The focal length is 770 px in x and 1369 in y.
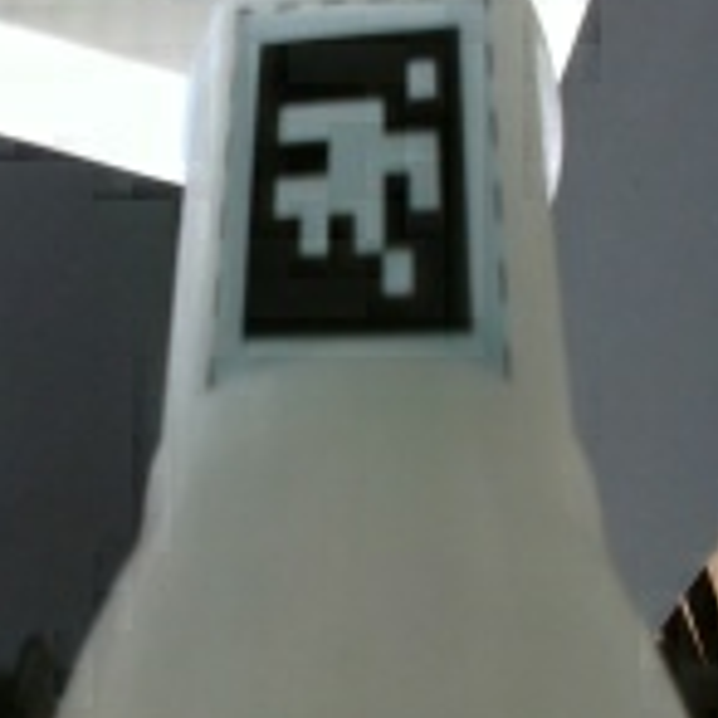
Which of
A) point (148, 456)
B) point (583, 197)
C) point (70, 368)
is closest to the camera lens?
point (583, 197)

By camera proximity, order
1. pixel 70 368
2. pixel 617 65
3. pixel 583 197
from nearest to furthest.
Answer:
pixel 617 65, pixel 583 197, pixel 70 368

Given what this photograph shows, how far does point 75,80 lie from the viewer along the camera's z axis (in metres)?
0.179

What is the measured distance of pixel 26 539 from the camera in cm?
32.2

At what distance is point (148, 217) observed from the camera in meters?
0.243

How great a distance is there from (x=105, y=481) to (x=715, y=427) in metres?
0.240

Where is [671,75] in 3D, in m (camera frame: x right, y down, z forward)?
(0.090, -0.046, 0.231)

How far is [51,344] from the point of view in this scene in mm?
268

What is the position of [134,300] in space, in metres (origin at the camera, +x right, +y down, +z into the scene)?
(-0.077, -0.011, 0.260)

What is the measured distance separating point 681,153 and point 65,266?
7.77 inches

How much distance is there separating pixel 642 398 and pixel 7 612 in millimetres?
279

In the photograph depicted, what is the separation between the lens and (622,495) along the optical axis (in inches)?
12.99

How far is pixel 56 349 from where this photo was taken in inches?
10.60

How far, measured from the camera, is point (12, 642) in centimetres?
36.0

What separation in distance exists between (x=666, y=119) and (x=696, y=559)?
0.516 ft

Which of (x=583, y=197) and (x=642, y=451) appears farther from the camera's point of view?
(x=642, y=451)

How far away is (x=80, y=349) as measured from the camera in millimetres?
270

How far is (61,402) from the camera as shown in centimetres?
28.3

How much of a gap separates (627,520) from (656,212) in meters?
0.106

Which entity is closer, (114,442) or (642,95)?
(642,95)

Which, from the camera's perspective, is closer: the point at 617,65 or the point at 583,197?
the point at 617,65

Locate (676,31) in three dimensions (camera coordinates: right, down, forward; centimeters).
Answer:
(8.9, -5.2, 22.5)

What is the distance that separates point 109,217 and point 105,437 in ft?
0.227
